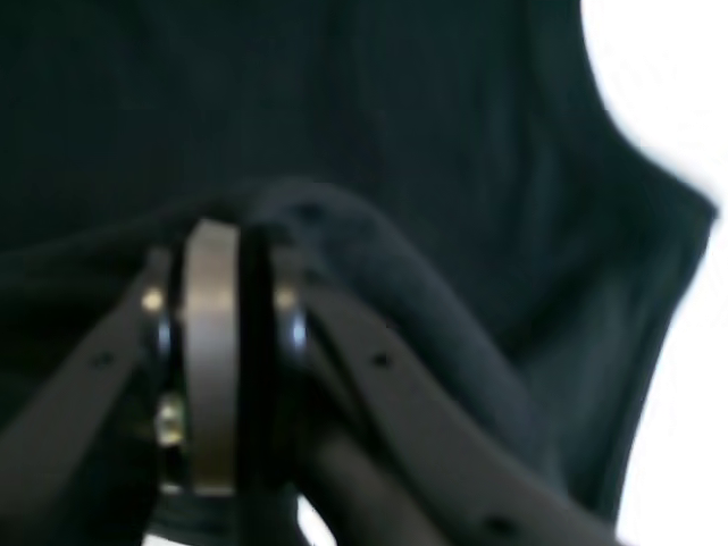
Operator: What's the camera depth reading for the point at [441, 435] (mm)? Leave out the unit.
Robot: 71
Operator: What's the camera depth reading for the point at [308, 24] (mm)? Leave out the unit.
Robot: 303
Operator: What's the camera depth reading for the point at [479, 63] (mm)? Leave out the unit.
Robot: 293
